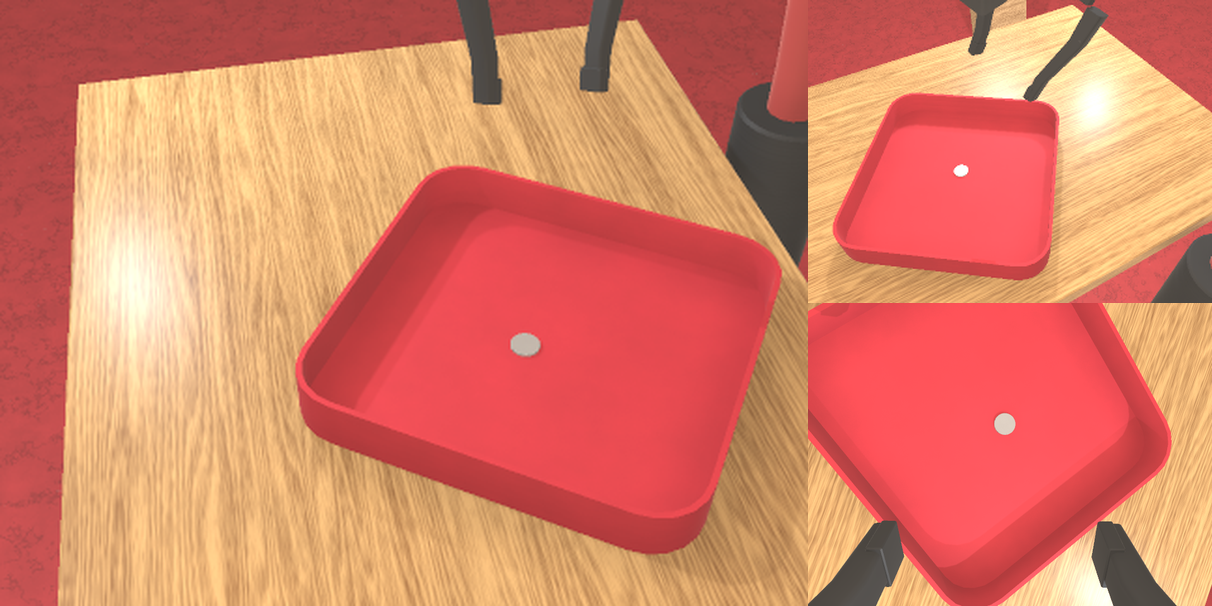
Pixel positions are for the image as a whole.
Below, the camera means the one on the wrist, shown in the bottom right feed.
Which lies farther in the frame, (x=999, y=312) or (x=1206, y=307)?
(x=1206, y=307)

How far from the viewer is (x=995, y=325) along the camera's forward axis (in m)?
0.277

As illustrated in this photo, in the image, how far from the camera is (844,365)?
248 mm

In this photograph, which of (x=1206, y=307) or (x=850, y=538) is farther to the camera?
(x=1206, y=307)

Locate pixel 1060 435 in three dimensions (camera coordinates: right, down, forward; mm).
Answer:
(53, -20, 299)

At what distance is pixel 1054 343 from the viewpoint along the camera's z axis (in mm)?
292

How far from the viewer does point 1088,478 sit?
0.310 meters

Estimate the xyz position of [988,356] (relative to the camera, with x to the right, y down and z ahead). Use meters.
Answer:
(-0.020, -0.094, 0.277)

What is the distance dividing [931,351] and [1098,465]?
204mm

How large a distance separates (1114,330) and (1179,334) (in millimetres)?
117

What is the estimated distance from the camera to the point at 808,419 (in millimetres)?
227

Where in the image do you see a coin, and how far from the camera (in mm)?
[1004,423], 282 mm

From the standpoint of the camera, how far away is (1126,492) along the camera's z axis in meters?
0.285

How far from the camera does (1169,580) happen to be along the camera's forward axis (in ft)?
1.139

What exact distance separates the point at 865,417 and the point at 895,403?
0.028 meters

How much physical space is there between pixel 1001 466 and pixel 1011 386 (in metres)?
0.079

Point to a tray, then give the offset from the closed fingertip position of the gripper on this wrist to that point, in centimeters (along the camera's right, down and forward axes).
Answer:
[944, 447], offset (-5.6, -4.2, 15.2)

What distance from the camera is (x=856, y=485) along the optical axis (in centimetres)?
22.6
